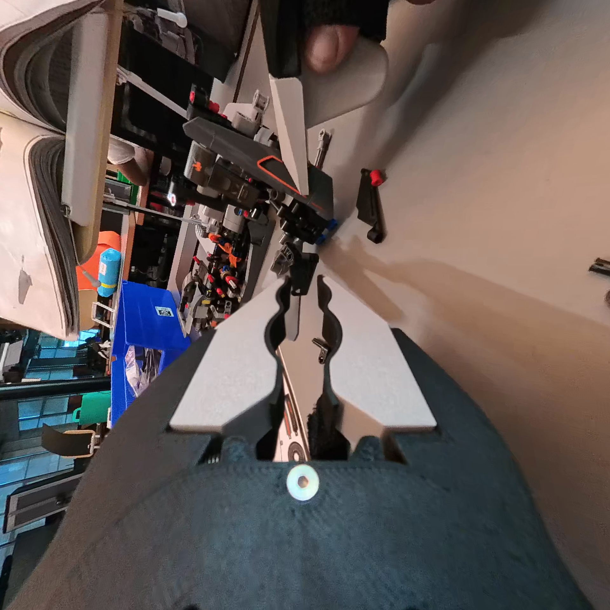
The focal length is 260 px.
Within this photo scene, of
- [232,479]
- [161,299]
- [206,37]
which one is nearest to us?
[232,479]

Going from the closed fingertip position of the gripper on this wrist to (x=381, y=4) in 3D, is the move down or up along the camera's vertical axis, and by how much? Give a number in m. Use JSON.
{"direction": "up", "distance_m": 0.105}

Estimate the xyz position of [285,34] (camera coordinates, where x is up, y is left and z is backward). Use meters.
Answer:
(0.116, 0.008, -0.109)

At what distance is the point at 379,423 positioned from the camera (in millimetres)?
63

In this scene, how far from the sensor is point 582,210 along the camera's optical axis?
3.92 inches

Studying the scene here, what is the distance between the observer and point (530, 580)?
0.126 feet

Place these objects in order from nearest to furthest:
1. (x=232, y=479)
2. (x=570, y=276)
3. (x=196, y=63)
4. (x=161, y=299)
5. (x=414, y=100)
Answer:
(x=232, y=479) → (x=570, y=276) → (x=414, y=100) → (x=196, y=63) → (x=161, y=299)

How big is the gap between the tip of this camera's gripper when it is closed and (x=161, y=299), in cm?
54.7

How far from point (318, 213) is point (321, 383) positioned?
0.425 ft

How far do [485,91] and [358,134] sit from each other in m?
0.085

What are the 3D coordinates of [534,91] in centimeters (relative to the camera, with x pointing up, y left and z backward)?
(9.5, -10.2, -11.4)

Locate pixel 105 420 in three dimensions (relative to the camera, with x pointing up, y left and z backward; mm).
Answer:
(-1178, 2046, -2619)

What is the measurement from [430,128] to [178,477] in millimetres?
196

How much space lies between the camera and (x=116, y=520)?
4.4 cm

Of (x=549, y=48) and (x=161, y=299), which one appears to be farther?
(x=161, y=299)

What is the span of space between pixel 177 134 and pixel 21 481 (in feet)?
24.730

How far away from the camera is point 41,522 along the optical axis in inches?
187.07

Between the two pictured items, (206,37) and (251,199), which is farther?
(206,37)

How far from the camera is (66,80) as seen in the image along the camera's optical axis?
0.258 m

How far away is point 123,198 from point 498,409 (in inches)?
61.44

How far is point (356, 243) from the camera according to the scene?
0.613 feet

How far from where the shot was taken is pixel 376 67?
0.418ft

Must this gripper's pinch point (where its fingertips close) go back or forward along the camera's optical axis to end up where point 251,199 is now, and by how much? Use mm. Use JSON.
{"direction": "forward", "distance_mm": 26}

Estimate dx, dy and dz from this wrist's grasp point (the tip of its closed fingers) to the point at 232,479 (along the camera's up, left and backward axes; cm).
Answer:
(-4.9, 1.4, 10.2)

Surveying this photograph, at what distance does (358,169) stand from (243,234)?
152 millimetres

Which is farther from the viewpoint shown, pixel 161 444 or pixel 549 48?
pixel 549 48

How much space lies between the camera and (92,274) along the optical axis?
181.9 cm
